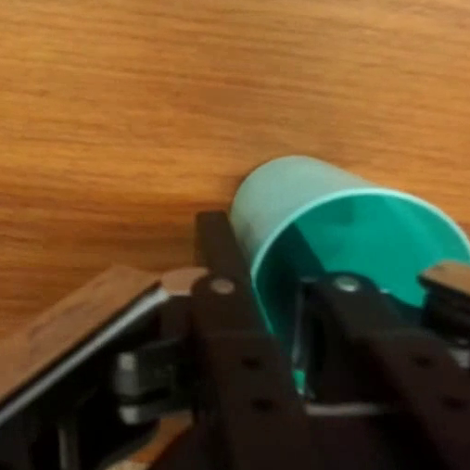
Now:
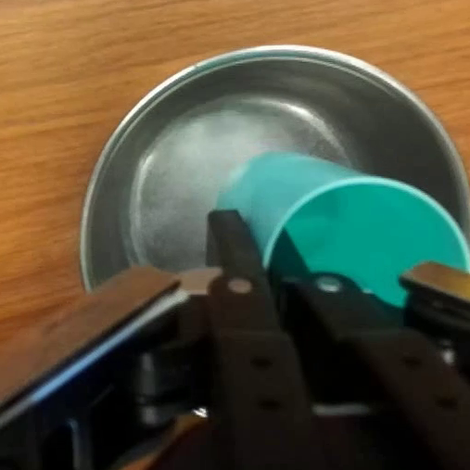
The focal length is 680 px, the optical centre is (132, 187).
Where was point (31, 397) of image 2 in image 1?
on the gripper
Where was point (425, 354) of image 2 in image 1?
on the gripper
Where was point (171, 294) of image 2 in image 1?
on the gripper
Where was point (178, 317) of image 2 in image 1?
on the gripper
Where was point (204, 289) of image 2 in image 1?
on the gripper
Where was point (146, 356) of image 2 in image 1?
on the gripper
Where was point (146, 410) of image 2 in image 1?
on the gripper
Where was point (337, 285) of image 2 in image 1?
on the gripper
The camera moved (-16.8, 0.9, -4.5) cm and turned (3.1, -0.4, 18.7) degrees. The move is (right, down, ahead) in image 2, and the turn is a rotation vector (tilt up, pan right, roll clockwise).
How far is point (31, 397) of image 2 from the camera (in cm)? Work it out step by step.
Match in image 1: it moves with the camera, so can't triangulate
Depth by eye ≈ 9.7 cm
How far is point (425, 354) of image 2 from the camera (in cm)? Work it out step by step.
Match in image 1: it moves with the camera, so can't triangulate
Depth by eye ≈ 10.0 cm
